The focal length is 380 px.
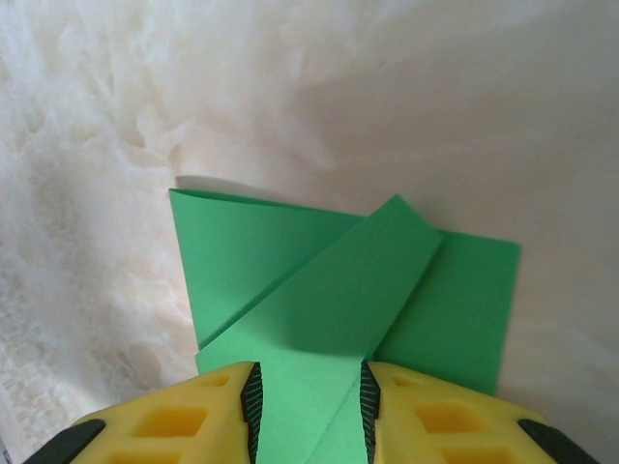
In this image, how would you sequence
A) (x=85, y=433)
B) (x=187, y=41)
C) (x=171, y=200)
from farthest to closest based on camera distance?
(x=171, y=200), (x=187, y=41), (x=85, y=433)

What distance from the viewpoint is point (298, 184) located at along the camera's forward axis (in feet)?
0.295

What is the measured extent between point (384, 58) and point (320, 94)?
0.015 meters

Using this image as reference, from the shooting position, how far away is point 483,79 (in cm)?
6.1

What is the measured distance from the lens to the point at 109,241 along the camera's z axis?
15.6 centimetres

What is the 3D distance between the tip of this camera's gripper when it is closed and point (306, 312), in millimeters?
17

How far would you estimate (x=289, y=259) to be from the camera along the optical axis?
98 mm

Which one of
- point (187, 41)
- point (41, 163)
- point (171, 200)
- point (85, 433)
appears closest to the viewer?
point (85, 433)

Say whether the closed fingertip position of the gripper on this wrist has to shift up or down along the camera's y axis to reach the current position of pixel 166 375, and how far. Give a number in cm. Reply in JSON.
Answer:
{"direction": "down", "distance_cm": 2.5}

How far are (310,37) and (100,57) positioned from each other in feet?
0.268

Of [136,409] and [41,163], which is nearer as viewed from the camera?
[136,409]

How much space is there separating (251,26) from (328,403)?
98 mm

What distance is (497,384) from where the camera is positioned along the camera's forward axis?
76mm

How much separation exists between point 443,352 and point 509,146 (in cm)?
4.4

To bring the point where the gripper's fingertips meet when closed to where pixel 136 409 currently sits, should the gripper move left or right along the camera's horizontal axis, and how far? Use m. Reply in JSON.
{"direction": "left", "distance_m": 0.032}

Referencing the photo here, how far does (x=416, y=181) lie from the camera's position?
2.88 inches

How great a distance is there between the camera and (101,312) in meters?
0.185

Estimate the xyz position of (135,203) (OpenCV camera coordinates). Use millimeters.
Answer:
(-62, -12, 135)

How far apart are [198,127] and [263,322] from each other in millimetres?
58

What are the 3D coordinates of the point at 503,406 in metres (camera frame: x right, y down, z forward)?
(0.035, 0.030, 0.067)

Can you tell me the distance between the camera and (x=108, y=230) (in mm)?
153

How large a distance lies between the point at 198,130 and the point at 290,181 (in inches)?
1.30

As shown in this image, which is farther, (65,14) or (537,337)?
(65,14)

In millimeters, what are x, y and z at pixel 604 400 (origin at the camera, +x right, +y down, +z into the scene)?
(51, 29, 66)

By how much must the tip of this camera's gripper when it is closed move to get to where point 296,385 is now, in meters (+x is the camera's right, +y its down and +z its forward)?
(-0.004, 0.008, 0.017)

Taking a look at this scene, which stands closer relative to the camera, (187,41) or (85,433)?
(85,433)

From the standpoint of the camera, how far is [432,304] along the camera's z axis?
3.12 inches
